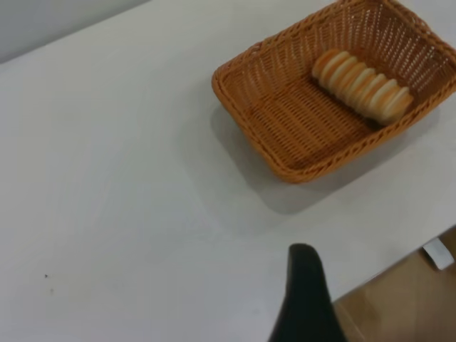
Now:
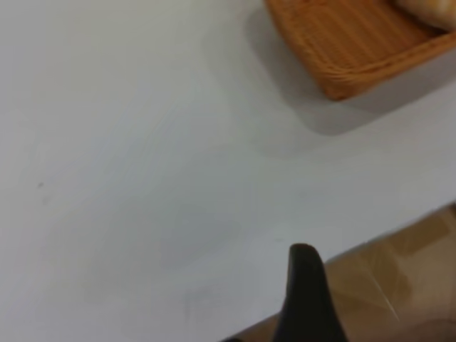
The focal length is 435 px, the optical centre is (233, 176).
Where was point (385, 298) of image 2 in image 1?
[355, 328]
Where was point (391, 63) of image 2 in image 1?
[331, 162]
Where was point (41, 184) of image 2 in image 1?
[41, 277]
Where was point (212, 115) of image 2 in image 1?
[189, 202]
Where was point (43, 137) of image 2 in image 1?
[39, 232]
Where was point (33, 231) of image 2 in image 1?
[37, 321]
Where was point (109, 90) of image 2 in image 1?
[96, 185]
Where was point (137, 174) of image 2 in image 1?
[127, 261]
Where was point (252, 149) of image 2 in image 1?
[225, 231]
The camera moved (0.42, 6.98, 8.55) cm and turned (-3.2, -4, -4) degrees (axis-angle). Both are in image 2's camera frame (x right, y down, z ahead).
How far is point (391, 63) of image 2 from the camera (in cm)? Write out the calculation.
In image 1: (331, 162)
Lens distortion: small
Without the rotation = (331, 162) rotated by (3.2, 4, 4) degrees = (365, 145)
Disparity in y = 145 - 63 = 82 px
Pixels from centre = 145 - 176 = -31 px
Depth = (focal length * move down - pixels from centre * move ahead) / disparity = (435 * 6.98 - (-31) * 8.55) / 82 = (3036.3 - (-265.05)) / 82 = 3301.35 / 82 = 40.3 cm
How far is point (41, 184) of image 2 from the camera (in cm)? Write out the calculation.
In image 1: (41, 277)
Lens distortion: small
Without the rotation = (41, 277) rotated by (3.2, 4, 4) degrees = (73, 237)
Disparity in y = 237 - 184 = 53 px
Pixels from centre = 237 - 176 = 61 px
Depth = (focal length * move down - pixels from centre * move ahead) / disparity = (435 * 6.98 - 61 * 8.55) / 53 = (3036.3 - 521.55) / 53 = 2514.75 / 53 = 47.4 cm
